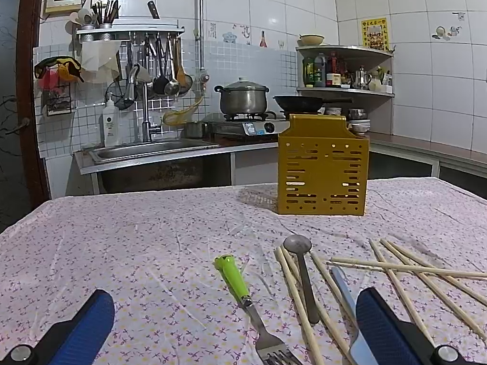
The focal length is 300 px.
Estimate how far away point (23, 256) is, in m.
0.34
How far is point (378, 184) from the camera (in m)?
0.63
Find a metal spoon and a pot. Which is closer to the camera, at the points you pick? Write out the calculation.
Metal spoon: at (298, 244), depth ≈ 36.2 cm
Pot: at (242, 96), depth ≈ 138.9 cm
Depths: 36.2 < 138.9
Answer: metal spoon
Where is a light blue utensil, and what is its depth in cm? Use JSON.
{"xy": [361, 354], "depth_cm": 18.7}
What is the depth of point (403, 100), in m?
1.81
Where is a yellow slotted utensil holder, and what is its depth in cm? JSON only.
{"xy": [322, 159], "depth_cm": 45.1}
